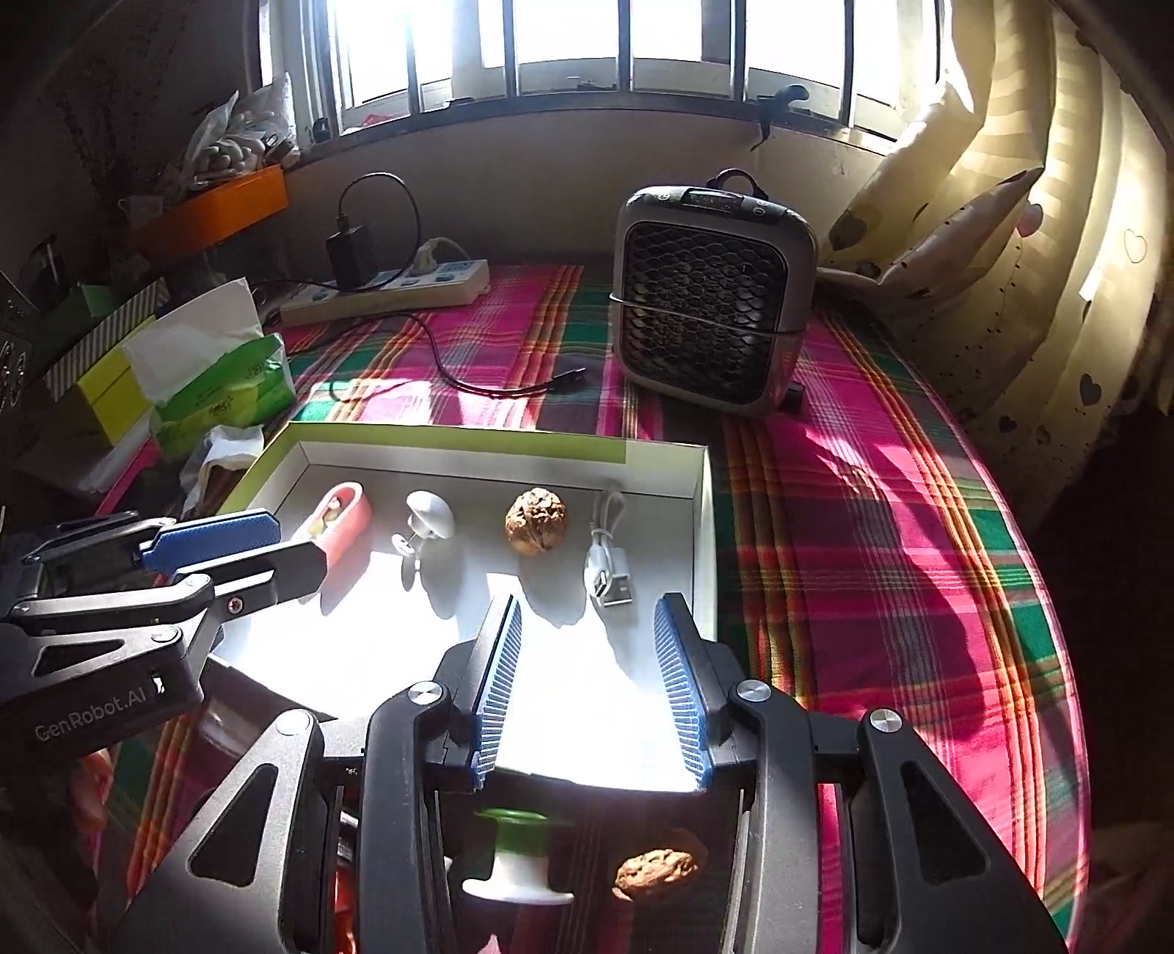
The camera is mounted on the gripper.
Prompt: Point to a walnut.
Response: 536,519

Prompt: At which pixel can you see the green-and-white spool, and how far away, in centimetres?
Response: 518,859, 9.9 centimeters

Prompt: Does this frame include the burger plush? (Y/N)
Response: N

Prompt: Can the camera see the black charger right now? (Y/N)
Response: Y

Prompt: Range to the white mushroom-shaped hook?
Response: approx. 19.4 centimeters

